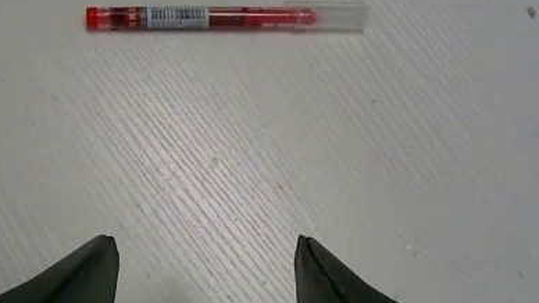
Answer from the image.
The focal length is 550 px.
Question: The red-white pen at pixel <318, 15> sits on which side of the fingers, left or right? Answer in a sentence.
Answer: For alignment with the red-white pen at pixel <318, 15>, the direction of travel is right.

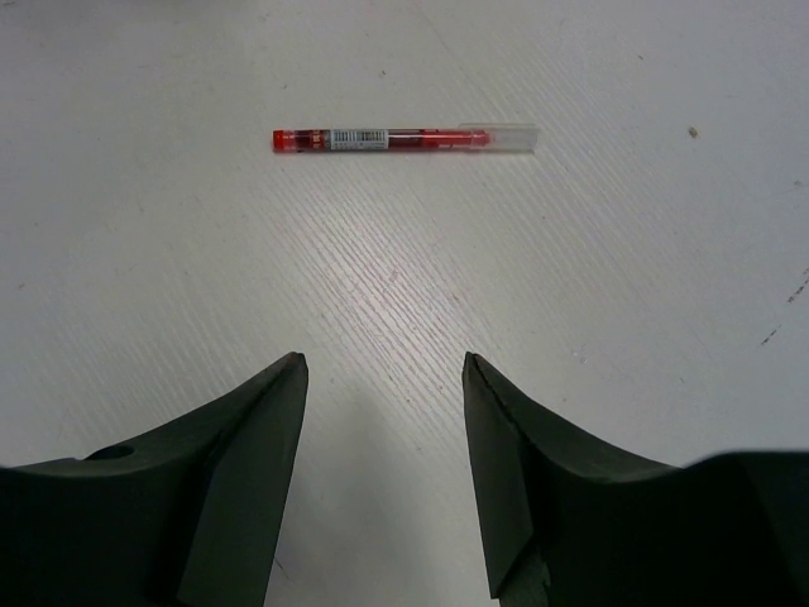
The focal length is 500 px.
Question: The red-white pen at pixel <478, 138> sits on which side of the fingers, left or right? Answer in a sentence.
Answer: For alignment with the red-white pen at pixel <478, 138>, the direction of travel is right.

